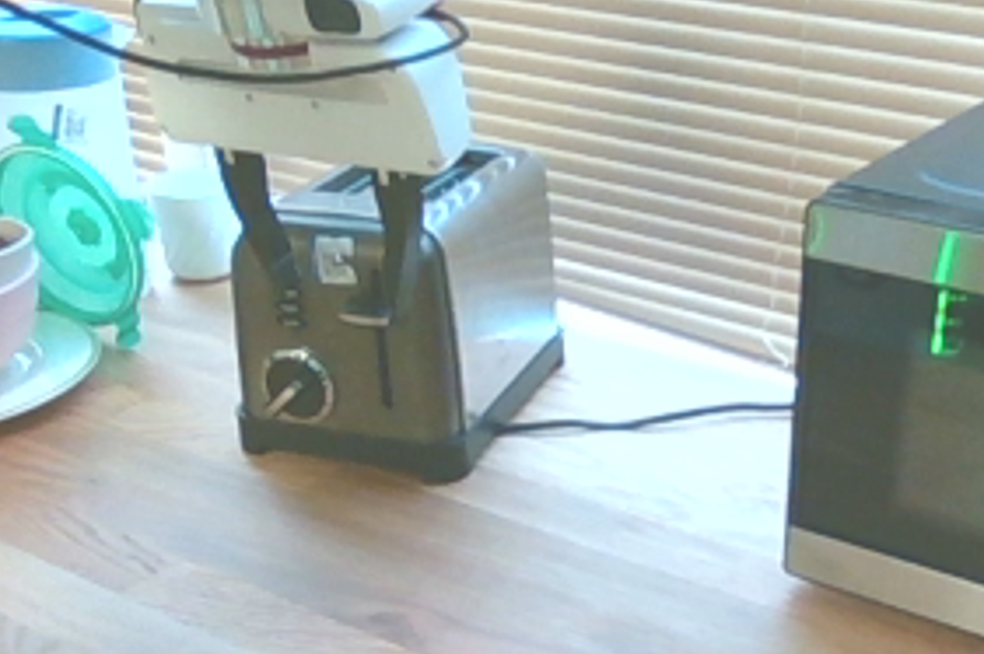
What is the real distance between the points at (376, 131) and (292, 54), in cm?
5.7
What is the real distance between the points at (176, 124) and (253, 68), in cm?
7.5
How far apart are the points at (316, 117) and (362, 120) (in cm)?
3.0
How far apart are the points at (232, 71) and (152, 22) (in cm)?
5.3
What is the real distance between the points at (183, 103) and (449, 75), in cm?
17.4
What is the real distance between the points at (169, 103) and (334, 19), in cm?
15.6
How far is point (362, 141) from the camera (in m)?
0.761
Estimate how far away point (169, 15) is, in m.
0.767
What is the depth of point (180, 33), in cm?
76.8
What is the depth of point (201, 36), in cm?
76.4
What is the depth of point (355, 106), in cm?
74.9
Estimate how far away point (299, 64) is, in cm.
75.1
